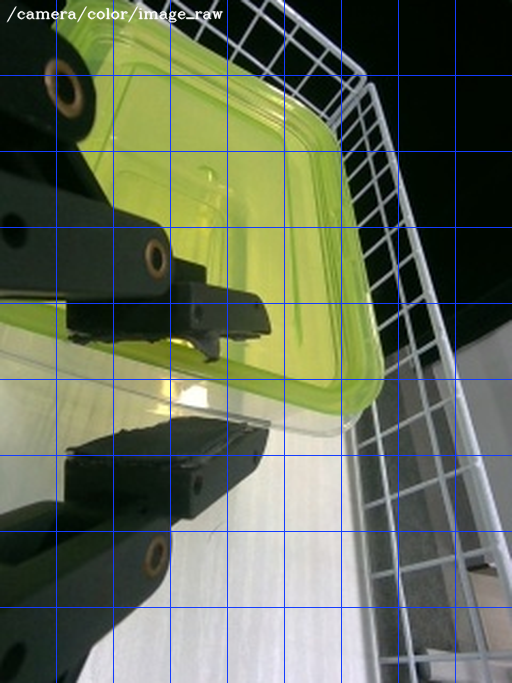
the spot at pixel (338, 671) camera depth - 14 centimeters.
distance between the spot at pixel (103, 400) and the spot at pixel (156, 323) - 7 centimeters.
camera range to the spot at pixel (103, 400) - 14 centimeters.
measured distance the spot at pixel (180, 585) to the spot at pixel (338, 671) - 6 centimeters.
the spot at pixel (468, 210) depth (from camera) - 133 centimeters.
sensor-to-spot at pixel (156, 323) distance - 8 centimeters.
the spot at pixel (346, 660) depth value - 14 centimeters.
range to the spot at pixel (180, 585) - 12 centimeters.
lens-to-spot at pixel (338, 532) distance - 16 centimeters.
